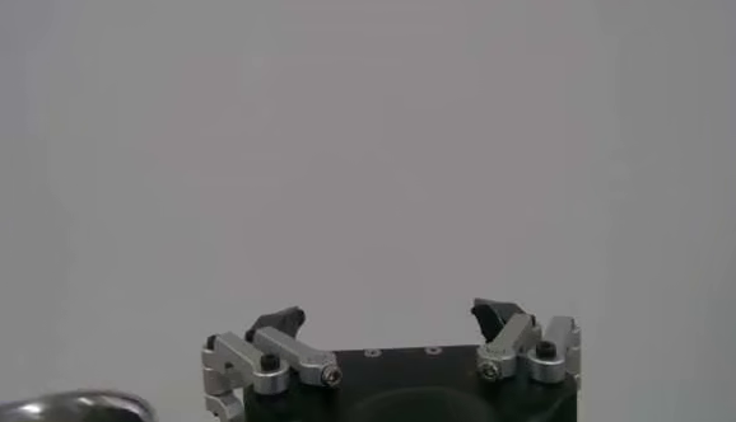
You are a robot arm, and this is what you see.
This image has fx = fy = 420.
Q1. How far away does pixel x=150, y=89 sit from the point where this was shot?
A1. roughly 0.498 m

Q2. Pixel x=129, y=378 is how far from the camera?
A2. roughly 0.536 m

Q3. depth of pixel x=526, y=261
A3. roughly 0.449 m

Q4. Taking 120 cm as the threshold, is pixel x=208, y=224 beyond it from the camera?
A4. no

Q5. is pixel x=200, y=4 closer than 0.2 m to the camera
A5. no

